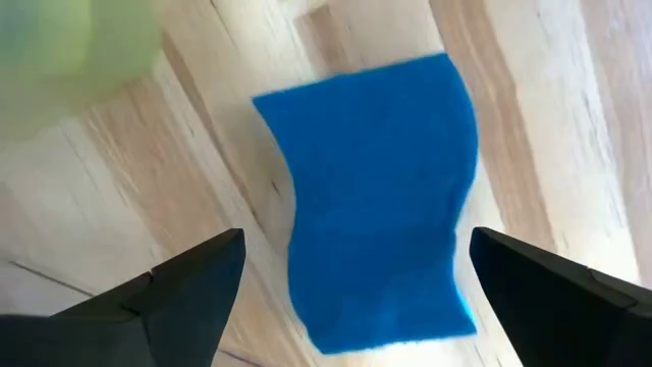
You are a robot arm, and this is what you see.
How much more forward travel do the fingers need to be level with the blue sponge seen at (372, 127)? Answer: About 1.9 centimetres
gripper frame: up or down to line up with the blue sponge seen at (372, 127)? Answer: Up
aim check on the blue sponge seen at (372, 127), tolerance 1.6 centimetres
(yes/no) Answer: No
